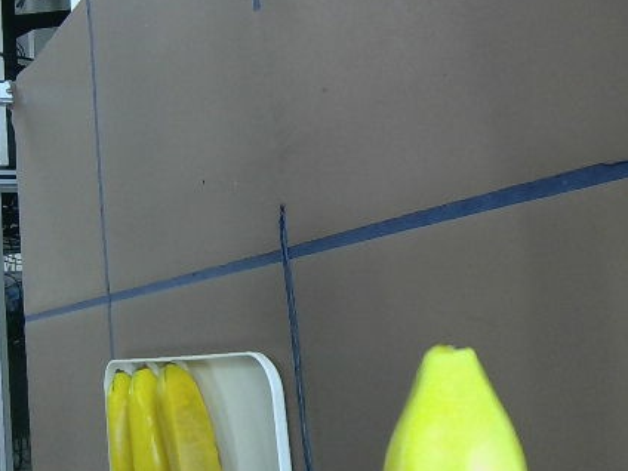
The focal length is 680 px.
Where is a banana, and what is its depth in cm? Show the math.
Location: (188, 428)
Edges: (168, 453), (217, 447)
Apparent size = √((217 − 168)² + (453 − 447)²) = 49 px
Actual size ≈ 4.1 cm
Distance = focal length × actual size ÷ apparent size = 680 × 4.1 ÷ 49 = 56.9 cm
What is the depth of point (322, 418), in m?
0.50
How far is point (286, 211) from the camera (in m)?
0.54
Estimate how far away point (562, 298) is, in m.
0.35
